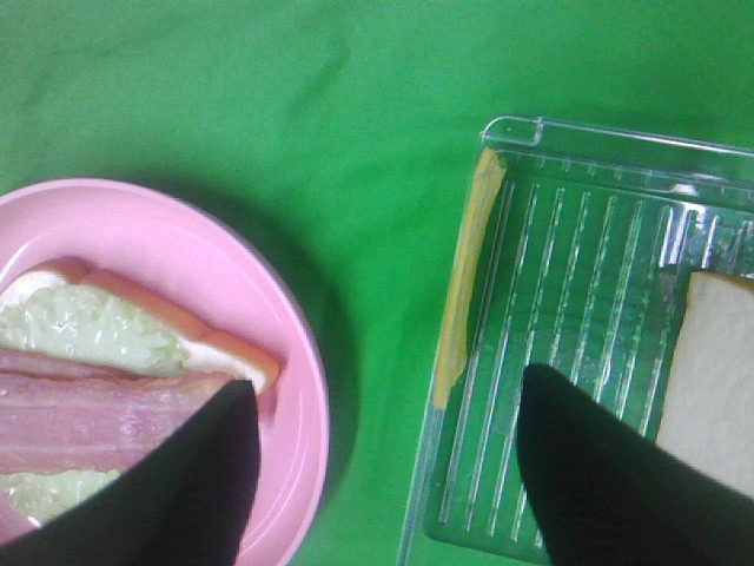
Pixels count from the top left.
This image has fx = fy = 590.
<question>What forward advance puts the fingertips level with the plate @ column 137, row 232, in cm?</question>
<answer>About 16.4 centimetres</answer>
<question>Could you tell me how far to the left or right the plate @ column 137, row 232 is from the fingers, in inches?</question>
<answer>Left 4.3 inches</answer>
